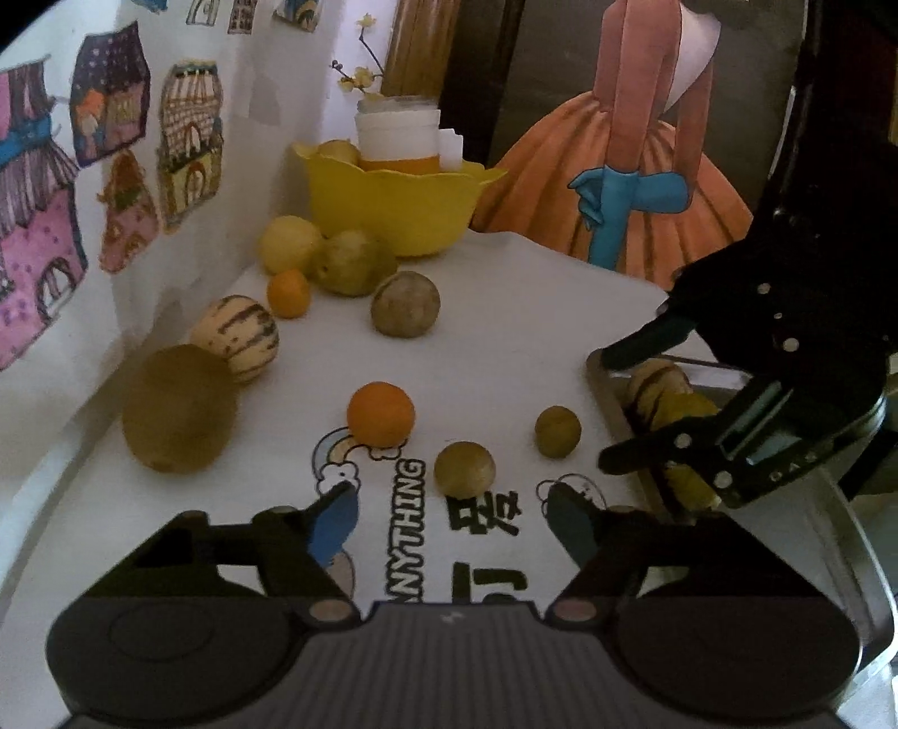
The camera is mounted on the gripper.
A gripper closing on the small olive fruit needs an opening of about 2.9 cm.
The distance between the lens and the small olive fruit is 18.4 cm.
